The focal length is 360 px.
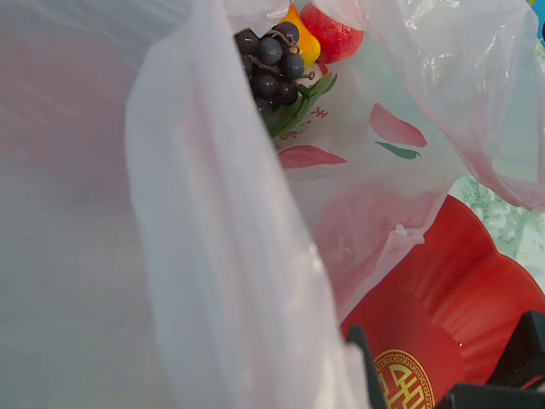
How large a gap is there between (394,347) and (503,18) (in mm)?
218

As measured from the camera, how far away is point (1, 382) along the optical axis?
199 mm

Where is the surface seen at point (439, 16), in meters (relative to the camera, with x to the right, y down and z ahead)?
(0.094, -0.099, 0.176)

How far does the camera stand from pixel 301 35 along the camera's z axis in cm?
27.6

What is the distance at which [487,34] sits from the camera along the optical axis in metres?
0.176

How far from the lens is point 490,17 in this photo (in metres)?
0.174

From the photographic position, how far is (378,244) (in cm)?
20.9

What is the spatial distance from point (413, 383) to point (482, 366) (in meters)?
0.064

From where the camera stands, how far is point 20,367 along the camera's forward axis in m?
0.202

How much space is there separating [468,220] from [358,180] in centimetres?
10.3

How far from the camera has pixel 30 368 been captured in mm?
203

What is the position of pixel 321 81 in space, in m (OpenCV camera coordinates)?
(0.043, -0.101, 0.299)

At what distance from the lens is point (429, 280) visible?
0.280 metres

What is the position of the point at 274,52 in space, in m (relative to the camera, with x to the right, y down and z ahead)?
(0.002, -0.102, 0.246)

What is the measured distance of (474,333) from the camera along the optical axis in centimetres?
27.8

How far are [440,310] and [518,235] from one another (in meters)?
0.152
